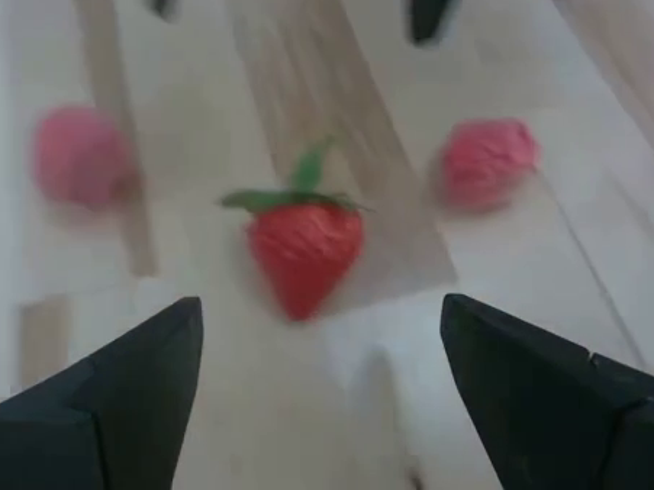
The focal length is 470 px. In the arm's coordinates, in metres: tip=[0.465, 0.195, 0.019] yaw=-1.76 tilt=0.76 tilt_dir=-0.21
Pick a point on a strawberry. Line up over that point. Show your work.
Strawberry: pixel (303, 231)
Going straight down, the gripper lands at: (311, 337)
Gap right in the image: about -0.004 m
Gap up in the image: about 0.022 m
Image right, in the arm's axes = (cos(yaw), sin(yaw)) = (cos(-1.76), sin(-1.76)) = (-0.188, -0.982)
Image up, in the arm's axes = (-sin(yaw), cos(yaw)) = (0.982, -0.188)
Move = gap right * image right + gap up * image up = -0.004 * (-0.188, -0.982) + 0.022 * (0.982, -0.188) = (0.022, 0.000) m
New position = tip + move = (0.465, 0.195) + (0.022, 0.000) = (0.487, 0.195) m
Distance to move = sqrt(0.022^2 + 0.000^2) = 0.022 m
Lined up already (within 0.02 m)? 0.022 >= 0.02, so no
